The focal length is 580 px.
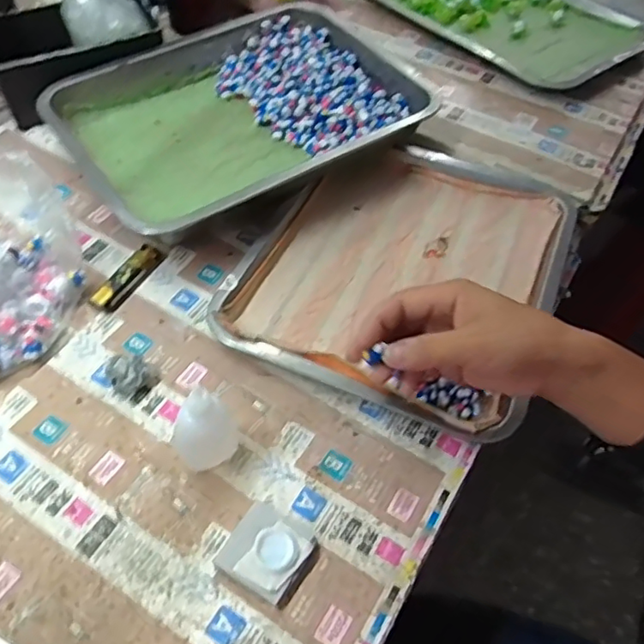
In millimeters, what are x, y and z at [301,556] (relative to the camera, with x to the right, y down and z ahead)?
(-13, 150, 366)

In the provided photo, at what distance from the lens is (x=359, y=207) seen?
0.59 m

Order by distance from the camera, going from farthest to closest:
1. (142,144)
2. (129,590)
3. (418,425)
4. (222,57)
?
1. (222,57)
2. (142,144)
3. (418,425)
4. (129,590)

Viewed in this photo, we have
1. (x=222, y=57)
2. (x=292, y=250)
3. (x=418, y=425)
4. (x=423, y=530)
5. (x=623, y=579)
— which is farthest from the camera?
(x=623, y=579)

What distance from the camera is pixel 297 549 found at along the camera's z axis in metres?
0.37

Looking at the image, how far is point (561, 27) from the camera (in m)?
0.74

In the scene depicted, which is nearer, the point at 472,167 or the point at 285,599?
the point at 285,599

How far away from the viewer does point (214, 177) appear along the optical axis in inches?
23.80

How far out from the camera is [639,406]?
0.38 m

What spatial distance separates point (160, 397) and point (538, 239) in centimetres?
37.1

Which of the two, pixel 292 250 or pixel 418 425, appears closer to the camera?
pixel 418 425

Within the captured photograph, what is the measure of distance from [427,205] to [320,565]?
0.37m

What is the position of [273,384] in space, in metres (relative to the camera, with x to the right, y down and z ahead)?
(-0.039, 0.050, 0.460)

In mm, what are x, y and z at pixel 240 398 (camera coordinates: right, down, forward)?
(-63, 59, 447)

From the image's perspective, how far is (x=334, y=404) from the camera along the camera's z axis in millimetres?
454

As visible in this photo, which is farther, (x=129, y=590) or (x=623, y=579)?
(x=623, y=579)

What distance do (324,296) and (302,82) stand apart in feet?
0.83

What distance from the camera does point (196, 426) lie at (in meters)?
0.37

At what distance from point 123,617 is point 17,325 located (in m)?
0.24

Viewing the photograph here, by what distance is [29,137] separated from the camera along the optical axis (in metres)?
0.62

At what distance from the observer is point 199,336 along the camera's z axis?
1.584 feet

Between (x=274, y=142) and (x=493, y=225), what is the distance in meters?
0.24

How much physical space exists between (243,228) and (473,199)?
230 millimetres
